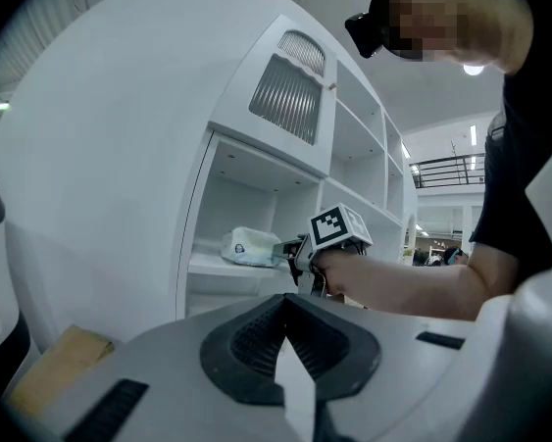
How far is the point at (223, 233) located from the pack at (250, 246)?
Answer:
Taking depth into account, the point at (223, 233) and the pack at (250, 246) are 20.9cm apart.
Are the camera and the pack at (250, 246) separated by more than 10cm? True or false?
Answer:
True
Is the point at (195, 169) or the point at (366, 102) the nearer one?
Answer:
Between the point at (195, 169) and the point at (366, 102), the one more in the foreground is the point at (195, 169).
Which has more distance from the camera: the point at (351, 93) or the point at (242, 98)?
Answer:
In terms of distance to the camera, between the point at (242, 98) and the point at (351, 93) the larger belongs to the point at (351, 93).
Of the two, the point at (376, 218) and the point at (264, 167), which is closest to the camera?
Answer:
Looking at the point at (376, 218) and the point at (264, 167), the camera sits closer to the point at (264, 167).
